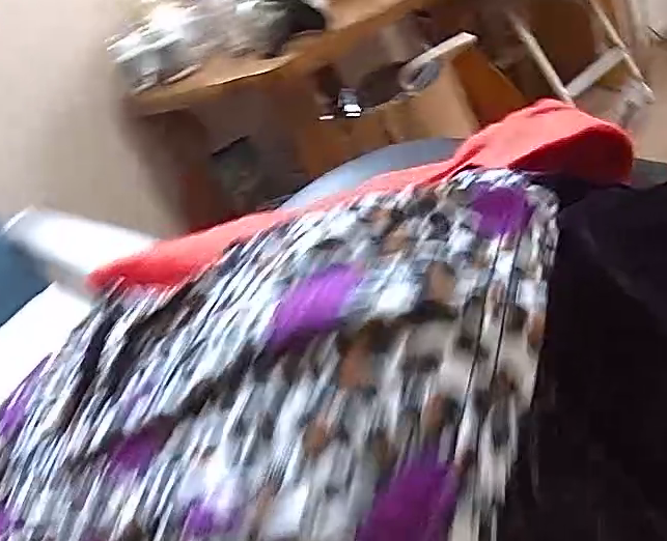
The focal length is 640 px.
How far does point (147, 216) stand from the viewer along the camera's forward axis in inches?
49.30

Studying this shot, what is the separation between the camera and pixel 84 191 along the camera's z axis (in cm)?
116.3

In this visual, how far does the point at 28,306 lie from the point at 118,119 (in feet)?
1.658

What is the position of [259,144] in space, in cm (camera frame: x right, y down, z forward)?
(-13.4, -23.9, 118.1)

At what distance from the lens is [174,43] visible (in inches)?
41.70

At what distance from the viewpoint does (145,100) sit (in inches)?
43.09

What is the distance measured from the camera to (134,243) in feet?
2.099

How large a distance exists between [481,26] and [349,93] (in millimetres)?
346

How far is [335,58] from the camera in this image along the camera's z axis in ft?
2.857

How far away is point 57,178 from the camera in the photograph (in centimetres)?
112.6

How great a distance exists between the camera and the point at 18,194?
42.59 inches

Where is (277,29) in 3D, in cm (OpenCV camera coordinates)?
(-7.4, -35.6, 88.6)

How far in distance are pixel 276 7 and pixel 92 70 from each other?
448 mm

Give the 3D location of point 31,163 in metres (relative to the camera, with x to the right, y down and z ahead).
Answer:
(-0.551, -0.221, 1.089)

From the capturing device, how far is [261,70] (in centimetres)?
87.0
